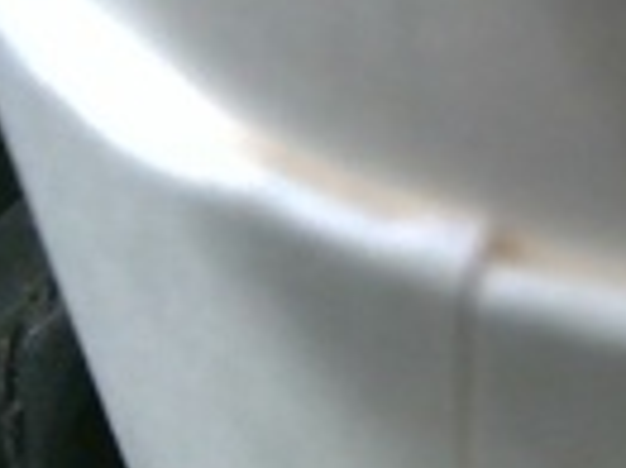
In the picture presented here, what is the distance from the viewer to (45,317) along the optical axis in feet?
0.26

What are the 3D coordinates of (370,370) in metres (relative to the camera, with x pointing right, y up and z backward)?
(0.003, -0.007, -0.057)

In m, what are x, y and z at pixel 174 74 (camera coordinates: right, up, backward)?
(-0.007, 0.008, -0.056)

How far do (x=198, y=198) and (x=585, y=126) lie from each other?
0.067 feet

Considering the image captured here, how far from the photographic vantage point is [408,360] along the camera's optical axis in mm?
55

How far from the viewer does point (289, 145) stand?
5.4cm

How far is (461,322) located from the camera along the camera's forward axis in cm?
5.2

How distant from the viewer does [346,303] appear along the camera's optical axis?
0.06 metres

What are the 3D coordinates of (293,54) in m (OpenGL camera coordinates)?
(-0.001, 0.009, -0.051)

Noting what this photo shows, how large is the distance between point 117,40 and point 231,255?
0.01m

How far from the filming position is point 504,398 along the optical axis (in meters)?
0.05

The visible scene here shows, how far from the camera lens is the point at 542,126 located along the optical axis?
47 millimetres

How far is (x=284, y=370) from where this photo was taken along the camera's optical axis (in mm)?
61

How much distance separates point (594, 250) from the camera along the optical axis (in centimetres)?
5.0
